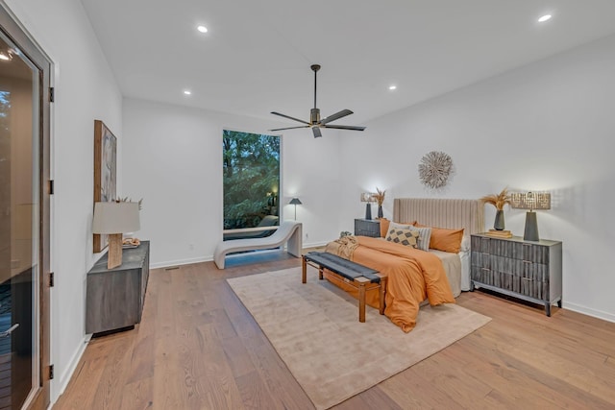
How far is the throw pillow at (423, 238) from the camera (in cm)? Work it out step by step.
Edge pixels: (422, 226), (422, 250)
Real size ~ 36.0 cm
Size in the image = 250 - 226 = 24 px
Focal length ~ 260 px
Depth = focal length * real size / size in the image = 260 * 36.0 / 24 = 390.0 cm
